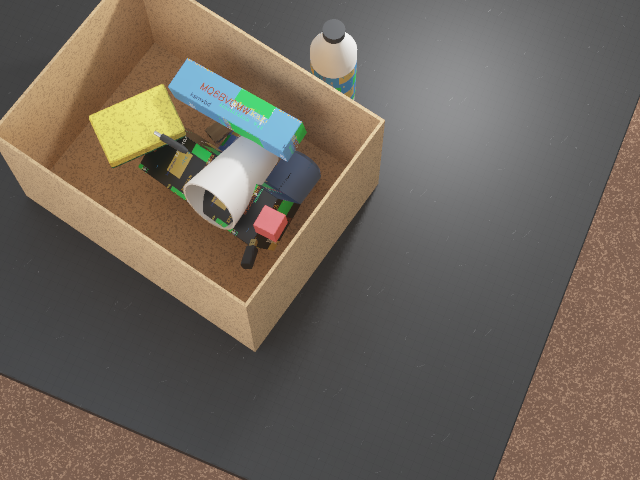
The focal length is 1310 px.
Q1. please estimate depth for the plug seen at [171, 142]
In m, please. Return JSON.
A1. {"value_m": 1.72}

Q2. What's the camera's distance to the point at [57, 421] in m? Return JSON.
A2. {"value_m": 2.62}

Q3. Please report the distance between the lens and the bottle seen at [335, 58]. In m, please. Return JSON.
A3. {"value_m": 1.76}

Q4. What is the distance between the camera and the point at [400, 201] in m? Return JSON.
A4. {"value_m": 1.86}

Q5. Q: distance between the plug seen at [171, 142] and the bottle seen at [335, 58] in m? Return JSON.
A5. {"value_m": 0.25}

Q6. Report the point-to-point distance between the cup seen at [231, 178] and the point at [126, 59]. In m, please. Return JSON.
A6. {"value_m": 0.31}

